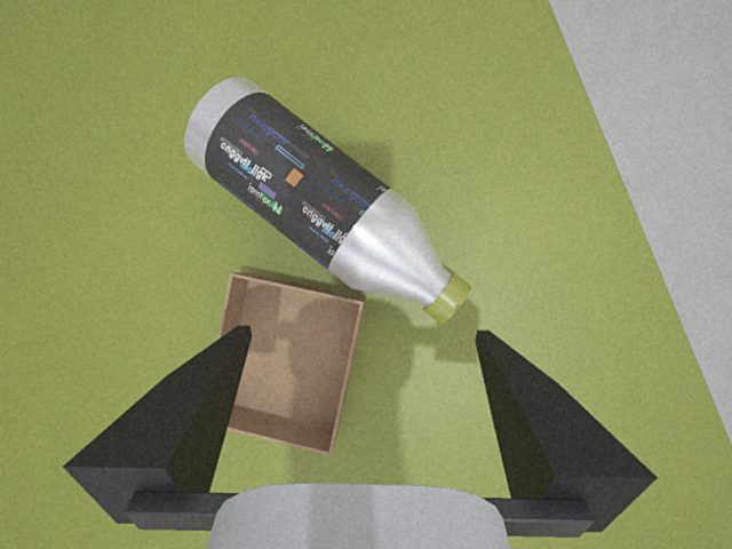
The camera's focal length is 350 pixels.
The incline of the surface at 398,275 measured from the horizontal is 32°.
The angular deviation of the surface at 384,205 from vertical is 53°.
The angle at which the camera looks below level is 85°.
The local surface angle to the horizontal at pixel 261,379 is 0°.
